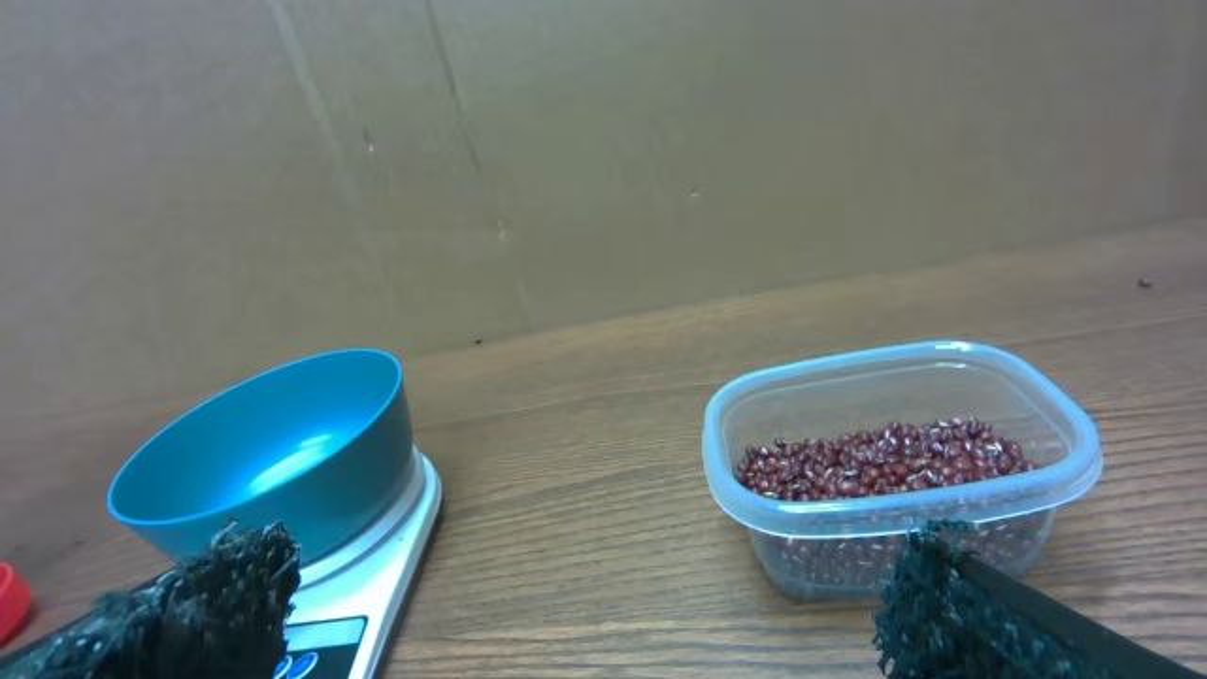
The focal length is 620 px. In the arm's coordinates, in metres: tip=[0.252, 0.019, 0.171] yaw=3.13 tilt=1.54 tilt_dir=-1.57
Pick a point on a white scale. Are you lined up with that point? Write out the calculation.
White scale: pixel (353, 591)
Where the gripper would land if lowered vertically: below the image
Gap right in the image ≈ -0.177 m
Gap up in the image ≈ 0.166 m
Image right, in the arm's axes = (cos(yaw), sin(yaw)) = (cos(3.13), sin(3.13)) = (-1.000, 0.012)
Image up, in the arm's axes = (-sin(yaw), cos(yaw)) = (-0.012, -1.000)
Move = gap right × image right + gap up × image up = -0.177 × (-1.000, 0.012) + 0.166 × (-0.012, -1.000) = (0.175, -0.168) m
Target = tip + move = (0.252, 0.019) + (0.175, -0.168) = (0.427, -0.149) m
Length of the move = √(0.175² + (-0.168)²) = 0.243 m
Lined up (within 0.02 m)? 0.243 ≥ 0.02, so no
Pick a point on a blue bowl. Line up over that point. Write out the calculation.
Blue bowl: pixel (287, 451)
Where the gripper would land if lowered vertically: below the image
Gap right in the image ≈ -0.260 m
Gap up in the image ≈ 0.279 m
Image right, in the arm's axes = (cos(yaw), sin(yaw)) = (cos(3.13), sin(3.13)) = (-1.000, 0.012)
Image up, in the arm's axes = (-sin(yaw), cos(yaw)) = (-0.012, -1.000)
Move = gap right × image right + gap up × image up = -0.260 × (-1.000, 0.012) + 0.279 × (-0.012, -1.000) = (0.257, -0.282) m
Target = tip + move = (0.252, 0.019) + (0.257, -0.282) = (0.509, -0.263) m
Length of the move = √(0.257² + (-0.282)²) = 0.382 m
Lined up already (within 0.02 m)? 0.382 ≥ 0.02, so no
